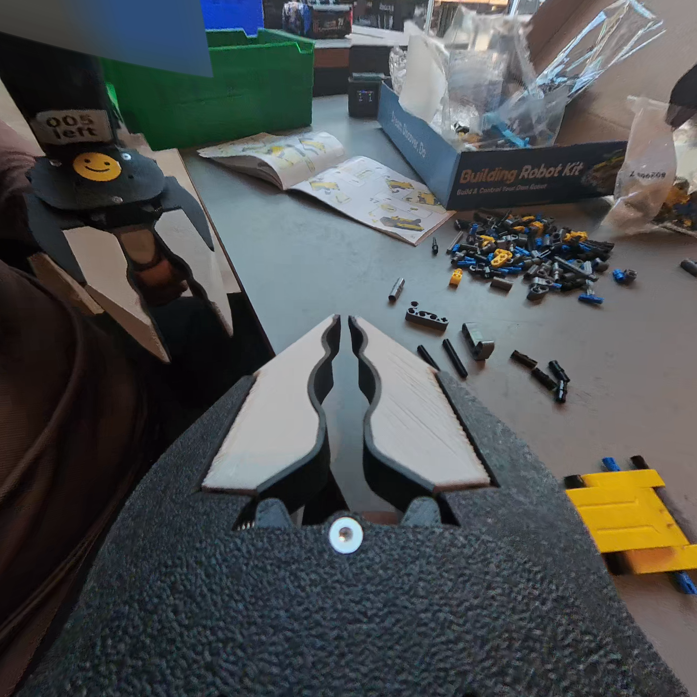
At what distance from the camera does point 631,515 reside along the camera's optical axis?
0.13 meters

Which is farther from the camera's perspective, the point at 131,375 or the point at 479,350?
the point at 131,375

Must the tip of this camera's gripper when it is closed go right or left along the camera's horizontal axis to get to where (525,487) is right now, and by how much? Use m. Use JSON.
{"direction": "right", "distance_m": 0.039}

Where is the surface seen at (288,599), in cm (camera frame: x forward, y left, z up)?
(4.4, 0.9, -3.8)

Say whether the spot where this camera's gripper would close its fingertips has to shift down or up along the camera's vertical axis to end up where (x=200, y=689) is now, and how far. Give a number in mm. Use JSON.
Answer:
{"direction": "down", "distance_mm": 57}

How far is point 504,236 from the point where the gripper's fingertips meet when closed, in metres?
0.23

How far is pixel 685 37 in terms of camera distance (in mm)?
322

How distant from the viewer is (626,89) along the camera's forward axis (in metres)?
0.36

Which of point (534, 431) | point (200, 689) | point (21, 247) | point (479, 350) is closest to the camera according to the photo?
point (200, 689)

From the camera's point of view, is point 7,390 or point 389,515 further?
point 7,390

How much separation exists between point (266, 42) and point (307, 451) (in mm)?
759

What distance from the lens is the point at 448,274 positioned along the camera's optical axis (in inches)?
10.21

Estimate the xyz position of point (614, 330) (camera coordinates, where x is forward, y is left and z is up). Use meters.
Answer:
(0.220, -0.200, 0.014)

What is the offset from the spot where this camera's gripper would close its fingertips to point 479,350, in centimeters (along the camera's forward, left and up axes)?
(4.0, -8.7, -1.5)

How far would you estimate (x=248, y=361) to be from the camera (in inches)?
13.45

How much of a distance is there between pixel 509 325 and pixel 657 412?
0.317 ft

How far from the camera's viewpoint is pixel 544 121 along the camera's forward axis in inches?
11.28

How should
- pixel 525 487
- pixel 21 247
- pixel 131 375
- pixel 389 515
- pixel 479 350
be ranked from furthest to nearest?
pixel 21 247, pixel 131 375, pixel 479 350, pixel 389 515, pixel 525 487

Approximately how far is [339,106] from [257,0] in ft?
0.84

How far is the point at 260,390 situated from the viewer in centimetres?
9.0

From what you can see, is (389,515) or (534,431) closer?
(389,515)

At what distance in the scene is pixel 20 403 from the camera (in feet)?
0.60

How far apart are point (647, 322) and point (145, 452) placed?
0.42 metres

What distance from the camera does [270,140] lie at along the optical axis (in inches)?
17.62

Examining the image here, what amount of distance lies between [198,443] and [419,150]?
42.8 centimetres

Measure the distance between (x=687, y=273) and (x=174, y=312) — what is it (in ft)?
1.78

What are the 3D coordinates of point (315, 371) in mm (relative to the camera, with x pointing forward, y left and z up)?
(97, 11, -8)
